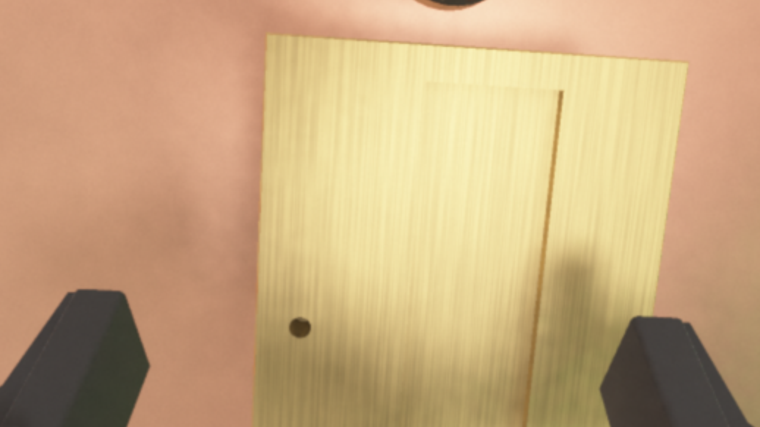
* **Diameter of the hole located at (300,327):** 0.5 cm
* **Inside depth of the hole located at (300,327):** 1.0 cm
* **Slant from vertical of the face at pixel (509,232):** 90 degrees
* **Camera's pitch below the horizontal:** 76 degrees
